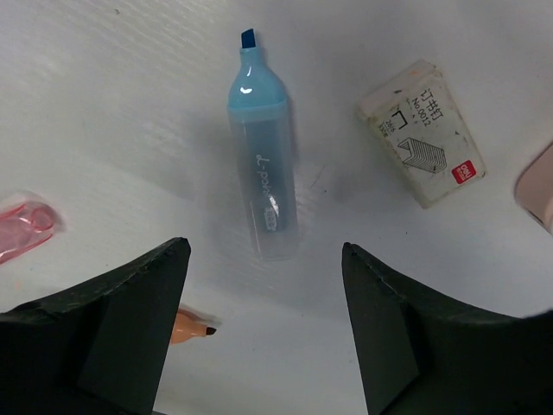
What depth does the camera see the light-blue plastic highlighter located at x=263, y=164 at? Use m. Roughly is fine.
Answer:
Approx. 0.14 m
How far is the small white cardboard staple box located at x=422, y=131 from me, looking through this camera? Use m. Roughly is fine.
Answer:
Approx. 0.13 m
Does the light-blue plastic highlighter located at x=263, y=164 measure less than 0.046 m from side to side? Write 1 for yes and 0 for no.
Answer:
1
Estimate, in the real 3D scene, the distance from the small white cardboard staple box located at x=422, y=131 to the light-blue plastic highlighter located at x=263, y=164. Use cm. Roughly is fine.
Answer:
Approx. 6 cm
